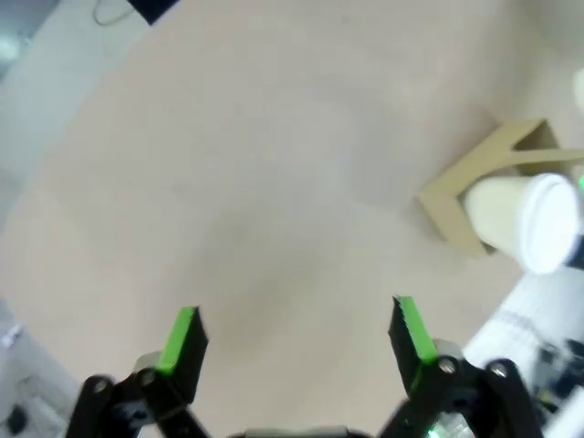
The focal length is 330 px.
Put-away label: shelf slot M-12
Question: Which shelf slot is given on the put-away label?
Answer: Slot M-12

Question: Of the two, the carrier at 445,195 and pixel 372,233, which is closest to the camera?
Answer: the carrier at 445,195

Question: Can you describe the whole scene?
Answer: The view looks down on a large, mostly empty beige surface, with two black gripper fingers with bright green pads at the bottom. On the right, a white cup with a white lid lies tilted in a tan holder that looks like cardboard. The edges of the picture are blurry, with pale areas and some dark clutter in the lower right.

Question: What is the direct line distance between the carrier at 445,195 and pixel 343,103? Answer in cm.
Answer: 16.0 cm

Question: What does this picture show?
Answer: A black gripper with green-tipped fingers is over a mostly bare beige surface, with a white cup in a tan cardboard-like holder off to the right.

